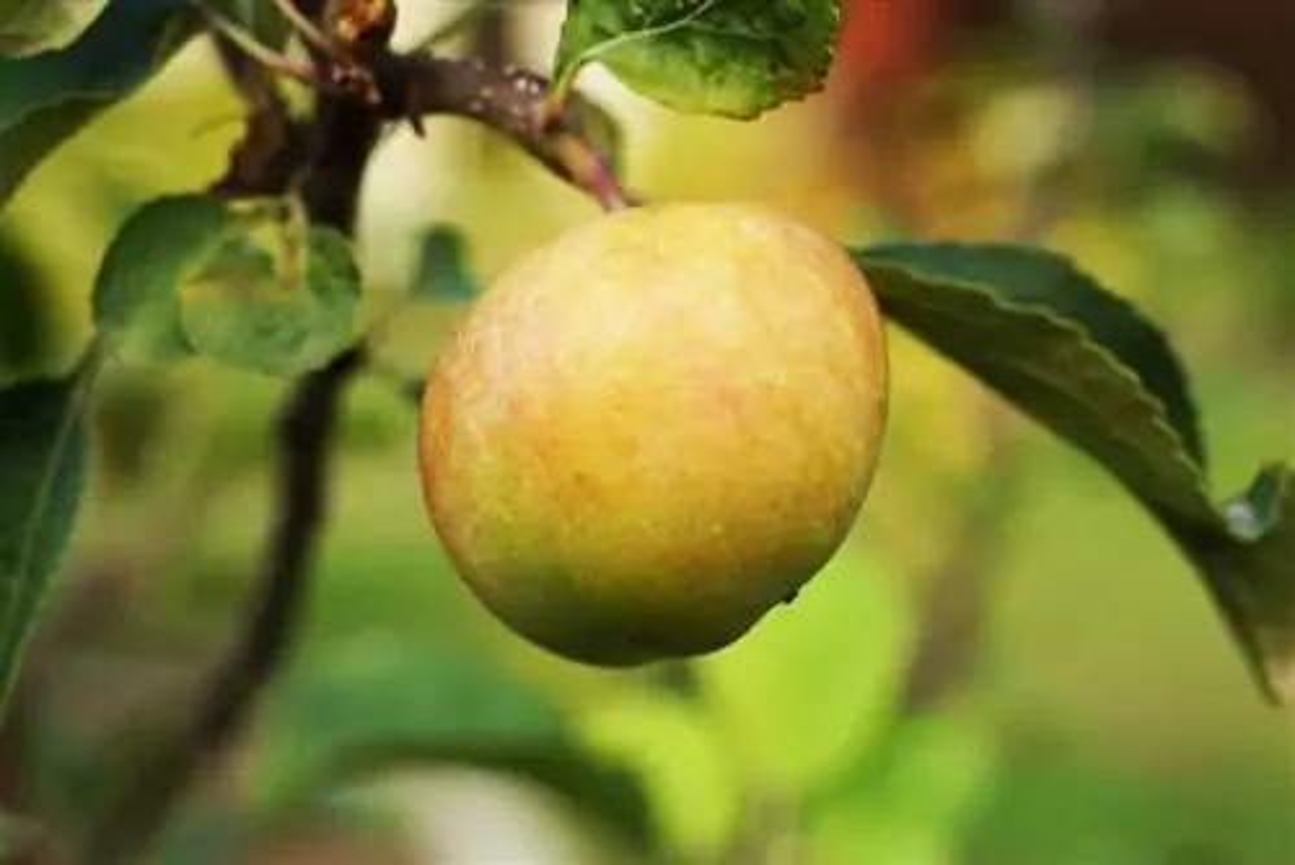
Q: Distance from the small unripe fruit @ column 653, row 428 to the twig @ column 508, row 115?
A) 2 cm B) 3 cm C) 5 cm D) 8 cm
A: D
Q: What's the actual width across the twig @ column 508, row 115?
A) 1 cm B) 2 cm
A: A
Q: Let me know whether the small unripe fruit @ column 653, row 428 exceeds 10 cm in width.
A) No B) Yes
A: A
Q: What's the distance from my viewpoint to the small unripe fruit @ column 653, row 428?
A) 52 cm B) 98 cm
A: A
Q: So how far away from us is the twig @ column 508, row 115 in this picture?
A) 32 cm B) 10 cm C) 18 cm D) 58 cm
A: D
